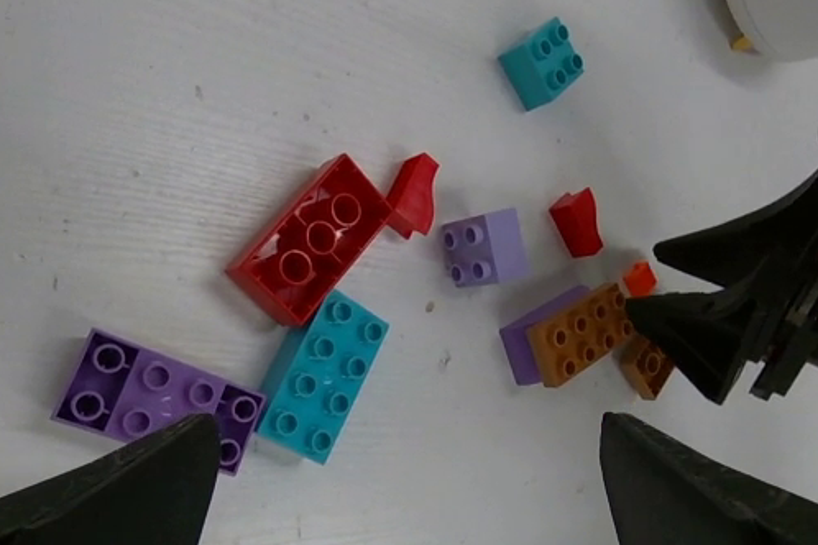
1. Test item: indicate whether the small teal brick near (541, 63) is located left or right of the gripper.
Right.
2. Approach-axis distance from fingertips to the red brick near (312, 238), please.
11.4 centimeters.
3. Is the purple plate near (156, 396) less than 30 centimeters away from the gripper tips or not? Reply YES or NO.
YES.
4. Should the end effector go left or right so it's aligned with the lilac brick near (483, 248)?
Right.
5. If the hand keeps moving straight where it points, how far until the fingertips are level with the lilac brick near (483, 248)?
13.7 centimeters.
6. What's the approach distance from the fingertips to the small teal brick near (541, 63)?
23.1 centimeters.
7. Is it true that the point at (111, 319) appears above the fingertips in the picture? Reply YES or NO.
YES.
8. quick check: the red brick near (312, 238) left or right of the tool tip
Left.
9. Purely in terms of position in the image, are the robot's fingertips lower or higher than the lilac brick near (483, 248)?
Lower.
